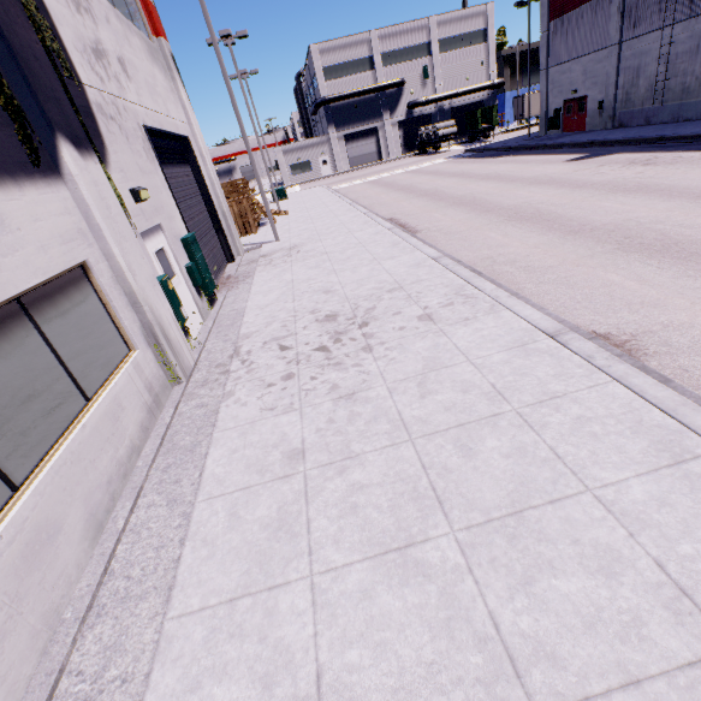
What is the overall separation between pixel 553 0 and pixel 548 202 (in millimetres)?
28637

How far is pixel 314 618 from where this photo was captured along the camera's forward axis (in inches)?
113

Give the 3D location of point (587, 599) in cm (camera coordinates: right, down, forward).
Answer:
(163, 171, 255)

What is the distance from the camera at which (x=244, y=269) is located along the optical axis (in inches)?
578

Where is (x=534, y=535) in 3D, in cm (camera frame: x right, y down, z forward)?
(149, 150, 303)

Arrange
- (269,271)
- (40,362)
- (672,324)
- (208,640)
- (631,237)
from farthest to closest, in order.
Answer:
(269,271), (631,237), (672,324), (40,362), (208,640)

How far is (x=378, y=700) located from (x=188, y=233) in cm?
1074

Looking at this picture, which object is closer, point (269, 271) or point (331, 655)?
point (331, 655)

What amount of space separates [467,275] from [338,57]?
2242 inches

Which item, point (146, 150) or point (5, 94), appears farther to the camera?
point (146, 150)

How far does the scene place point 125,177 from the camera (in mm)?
7725

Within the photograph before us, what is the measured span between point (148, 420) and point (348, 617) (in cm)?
445

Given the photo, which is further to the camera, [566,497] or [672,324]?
[672,324]

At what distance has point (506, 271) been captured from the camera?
29.2 ft

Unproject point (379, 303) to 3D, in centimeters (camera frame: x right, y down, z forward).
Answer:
(63, -99, 821)

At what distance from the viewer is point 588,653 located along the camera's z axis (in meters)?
2.30

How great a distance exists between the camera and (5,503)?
3.42 m

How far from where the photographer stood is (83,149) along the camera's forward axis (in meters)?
5.97

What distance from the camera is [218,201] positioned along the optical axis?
1595cm

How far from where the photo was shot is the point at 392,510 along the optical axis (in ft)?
11.7

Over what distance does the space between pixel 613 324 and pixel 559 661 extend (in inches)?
204

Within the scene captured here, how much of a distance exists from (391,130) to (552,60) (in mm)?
27517

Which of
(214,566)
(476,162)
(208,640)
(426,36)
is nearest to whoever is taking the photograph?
(208,640)
